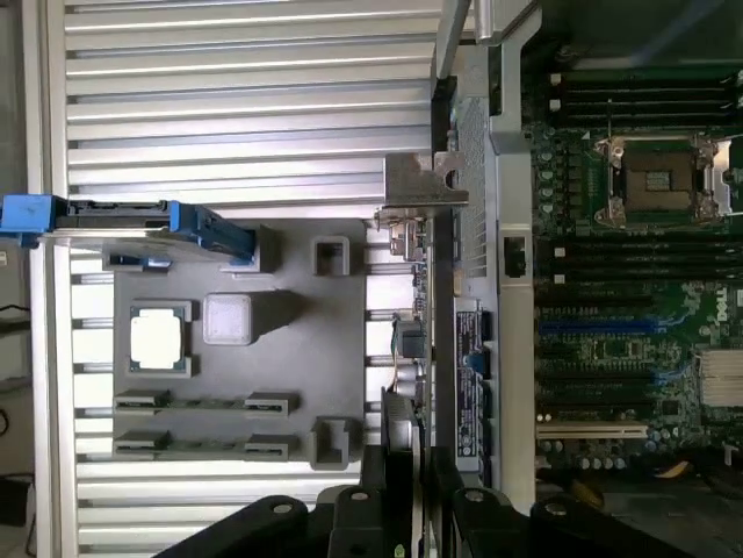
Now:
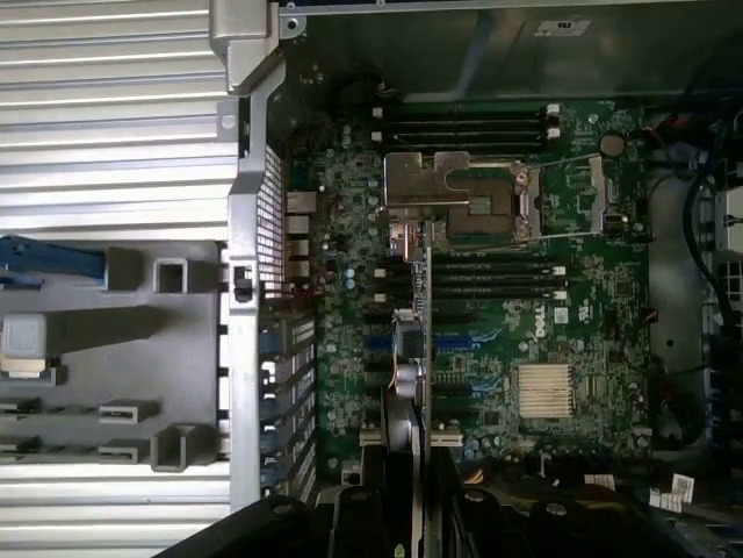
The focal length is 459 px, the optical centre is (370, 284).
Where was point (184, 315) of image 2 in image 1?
[327, 300]
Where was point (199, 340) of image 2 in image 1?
[345, 326]
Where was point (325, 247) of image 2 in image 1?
hidden
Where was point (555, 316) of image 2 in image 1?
[738, 299]
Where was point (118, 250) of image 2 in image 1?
[265, 228]
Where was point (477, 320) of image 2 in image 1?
[654, 303]
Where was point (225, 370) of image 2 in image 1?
[374, 359]
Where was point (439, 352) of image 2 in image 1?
[613, 338]
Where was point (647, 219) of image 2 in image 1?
out of view
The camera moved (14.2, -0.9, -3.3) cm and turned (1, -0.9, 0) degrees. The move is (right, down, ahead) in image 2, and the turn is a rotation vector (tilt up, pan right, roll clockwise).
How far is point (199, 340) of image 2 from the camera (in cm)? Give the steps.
In image 1: (345, 326)
Lens distortion: small
With the camera's turn undone = (345, 326) rotated by (-1, 0.9, 0) degrees = (352, 334)
Disparity in x = 352 - 199 = 153 px
Pixels from centre = 352 - 370 = -18 px
Depth = (focal length · move right - pixels from centre · move ahead) / disparity = (459 · 14.2 - (-18) · (-3.3)) / 153 = (6517.8 - 59.4) / 153 = 6458.4 / 153 = 42.2 cm
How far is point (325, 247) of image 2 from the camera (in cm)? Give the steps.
In image 1: hidden, so can't triangulate
Depth ≈ 39.5 cm
